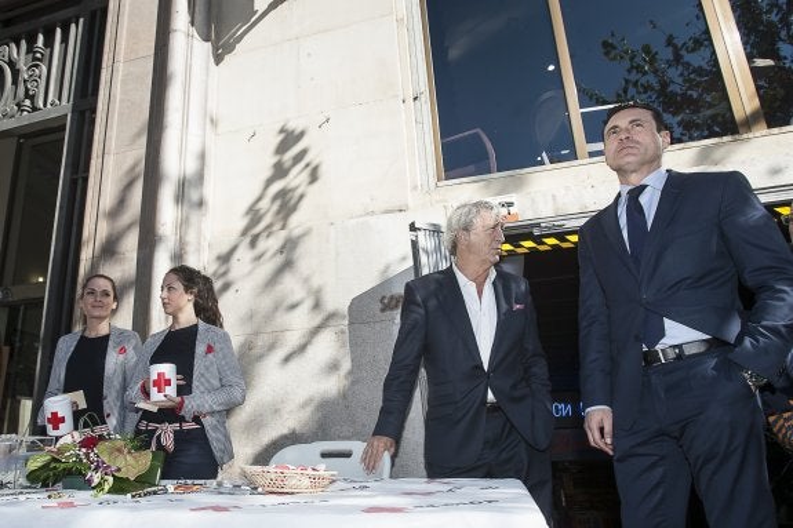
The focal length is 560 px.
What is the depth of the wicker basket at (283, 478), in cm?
147.4
